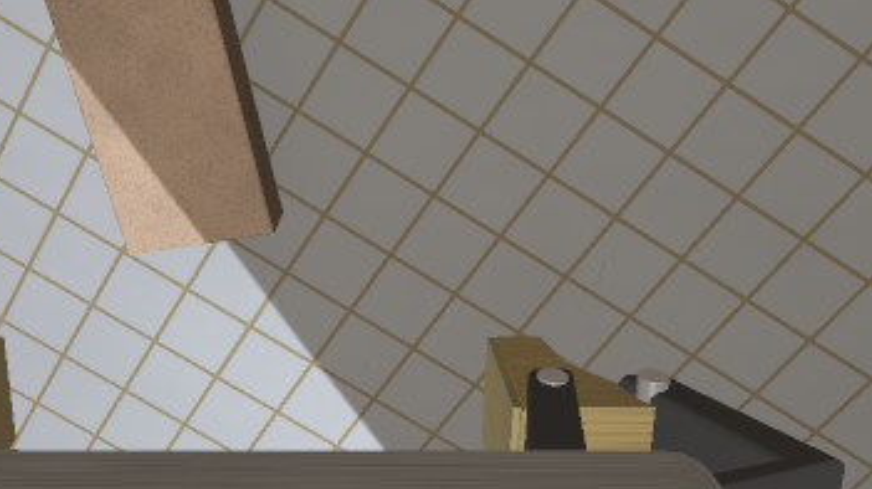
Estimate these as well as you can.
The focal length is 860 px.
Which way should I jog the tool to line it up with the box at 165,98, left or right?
left
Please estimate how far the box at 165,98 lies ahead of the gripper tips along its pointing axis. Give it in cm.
20.6
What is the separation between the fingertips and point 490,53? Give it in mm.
229
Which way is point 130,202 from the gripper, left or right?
left
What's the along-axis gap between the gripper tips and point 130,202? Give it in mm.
212
